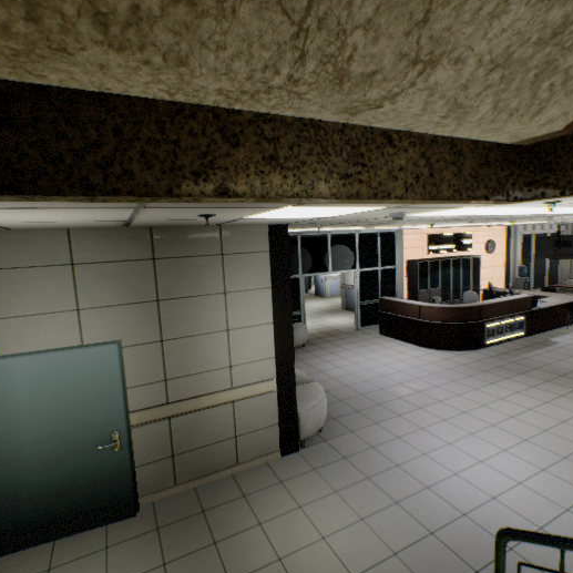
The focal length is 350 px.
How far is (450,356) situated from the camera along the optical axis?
29.3 ft

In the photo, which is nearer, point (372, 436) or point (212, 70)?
point (212, 70)

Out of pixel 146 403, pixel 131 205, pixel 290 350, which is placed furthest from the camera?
pixel 290 350

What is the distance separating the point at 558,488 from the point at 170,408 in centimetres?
471

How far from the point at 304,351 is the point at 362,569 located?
21.7ft

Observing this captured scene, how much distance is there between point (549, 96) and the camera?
1437 mm

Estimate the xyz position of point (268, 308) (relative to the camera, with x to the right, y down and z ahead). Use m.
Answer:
(-0.24, 0.30, 4.82)

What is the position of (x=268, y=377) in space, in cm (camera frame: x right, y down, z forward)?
(-25, 126, 491)

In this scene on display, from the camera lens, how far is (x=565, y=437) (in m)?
5.23

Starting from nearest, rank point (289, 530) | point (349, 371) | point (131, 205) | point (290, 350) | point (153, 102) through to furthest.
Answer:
point (153, 102) → point (131, 205) → point (289, 530) → point (290, 350) → point (349, 371)

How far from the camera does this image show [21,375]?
138 inches

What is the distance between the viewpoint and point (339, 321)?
13.3m

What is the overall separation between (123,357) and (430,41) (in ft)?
12.8

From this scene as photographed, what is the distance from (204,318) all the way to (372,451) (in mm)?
3078

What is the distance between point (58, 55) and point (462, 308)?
9772 mm

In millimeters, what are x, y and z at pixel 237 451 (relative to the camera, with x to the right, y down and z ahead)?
(-659, 2227, 4795)

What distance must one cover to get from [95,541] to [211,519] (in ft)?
3.93

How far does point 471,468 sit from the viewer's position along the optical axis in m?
4.64

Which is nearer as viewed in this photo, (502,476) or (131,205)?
(131,205)

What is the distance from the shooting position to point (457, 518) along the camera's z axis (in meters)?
3.84

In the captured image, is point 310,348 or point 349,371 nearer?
point 349,371

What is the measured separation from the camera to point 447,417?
19.6ft

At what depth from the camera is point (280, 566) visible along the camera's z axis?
337 centimetres
